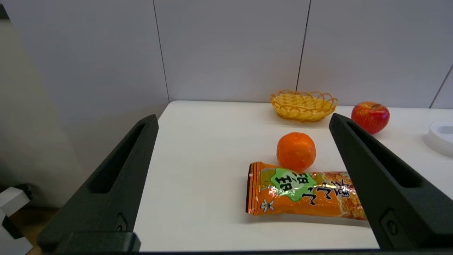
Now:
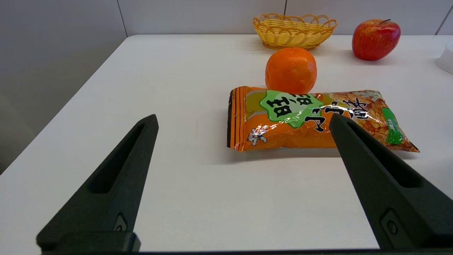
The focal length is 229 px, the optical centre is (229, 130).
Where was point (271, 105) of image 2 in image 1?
[278, 182]
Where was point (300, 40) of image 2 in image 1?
[307, 115]
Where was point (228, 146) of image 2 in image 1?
[246, 210]
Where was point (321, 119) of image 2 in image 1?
[313, 196]
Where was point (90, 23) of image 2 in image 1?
[143, 91]
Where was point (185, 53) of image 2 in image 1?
[215, 121]
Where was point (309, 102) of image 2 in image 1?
[306, 181]
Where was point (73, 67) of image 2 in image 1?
[124, 121]
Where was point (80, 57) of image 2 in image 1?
[131, 115]
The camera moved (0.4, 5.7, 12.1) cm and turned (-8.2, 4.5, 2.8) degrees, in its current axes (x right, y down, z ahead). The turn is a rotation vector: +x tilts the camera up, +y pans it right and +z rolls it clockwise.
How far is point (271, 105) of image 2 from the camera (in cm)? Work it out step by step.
In image 1: (278, 182)
Lens distortion: small
Without the rotation = (278, 182) rotated by (8.2, -4.5, -2.8) degrees = (260, 146)
Disparity in y = 146 - 105 = 41 px
Pixels from centre = 146 - 130 = 16 px
Depth = (focal length * move down - pixels from centre * move ahead) / disparity = (229 * 5.7 - 16 * 12.1) / 41 = (1305.3 - 193.6) / 41 = 1111.7 / 41 = 27.1 cm
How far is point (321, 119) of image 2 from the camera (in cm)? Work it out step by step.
In image 1: (313, 196)
Lens distortion: small
Without the rotation = (313, 196) rotated by (8.2, -4.5, -2.8) degrees = (293, 157)
Disparity in y = 157 - 119 = 38 px
Pixels from centre = 157 - 130 = 27 px
Depth = (focal length * move down - pixels from centre * move ahead) / disparity = (229 * 5.7 - 27 * 12.1) / 38 = (1305.3 - 326.7) / 38 = 978.6 / 38 = 25.8 cm
